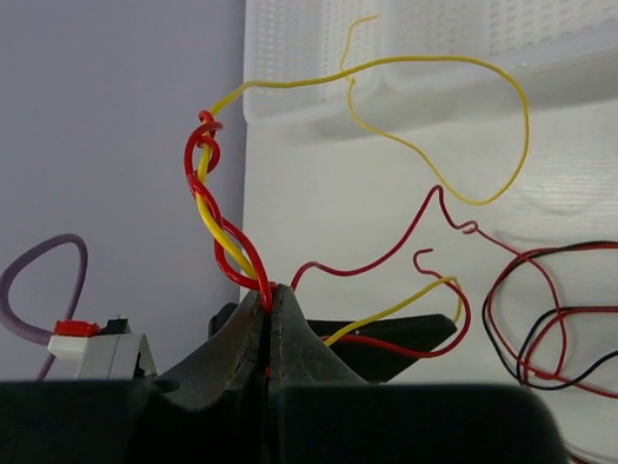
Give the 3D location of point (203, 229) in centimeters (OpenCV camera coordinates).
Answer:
(-19.3, -0.5, 84.0)

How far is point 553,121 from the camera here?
0.406m

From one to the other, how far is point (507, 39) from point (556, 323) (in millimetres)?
257

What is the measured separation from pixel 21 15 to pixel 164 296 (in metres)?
0.482

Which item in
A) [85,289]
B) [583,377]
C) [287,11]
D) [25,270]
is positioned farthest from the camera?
[85,289]

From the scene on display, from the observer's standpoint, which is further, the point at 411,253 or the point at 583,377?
the point at 411,253

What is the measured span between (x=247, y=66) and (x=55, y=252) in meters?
0.411

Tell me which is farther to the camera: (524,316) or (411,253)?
(411,253)

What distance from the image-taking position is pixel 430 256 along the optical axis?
1.670 feet

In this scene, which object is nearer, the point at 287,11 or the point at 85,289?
the point at 287,11

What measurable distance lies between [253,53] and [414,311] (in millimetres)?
391

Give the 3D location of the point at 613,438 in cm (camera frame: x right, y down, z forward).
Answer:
(23.7, 16.1, 36.7)

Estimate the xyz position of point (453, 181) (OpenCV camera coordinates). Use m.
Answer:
(0.148, -0.051, 0.485)

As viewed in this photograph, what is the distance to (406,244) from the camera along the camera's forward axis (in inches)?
21.06

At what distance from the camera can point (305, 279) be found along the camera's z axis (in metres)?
0.688

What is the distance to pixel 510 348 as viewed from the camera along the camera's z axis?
435 millimetres

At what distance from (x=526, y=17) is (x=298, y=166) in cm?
36.5

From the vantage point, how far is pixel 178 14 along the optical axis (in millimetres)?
779

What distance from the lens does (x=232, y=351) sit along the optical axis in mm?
91

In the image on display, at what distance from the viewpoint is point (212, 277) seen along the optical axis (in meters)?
0.859

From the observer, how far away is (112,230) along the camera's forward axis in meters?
0.749

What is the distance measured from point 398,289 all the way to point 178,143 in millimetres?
472

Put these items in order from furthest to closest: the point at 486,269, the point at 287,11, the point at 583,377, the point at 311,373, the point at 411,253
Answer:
the point at 287,11 > the point at 411,253 > the point at 486,269 > the point at 583,377 > the point at 311,373
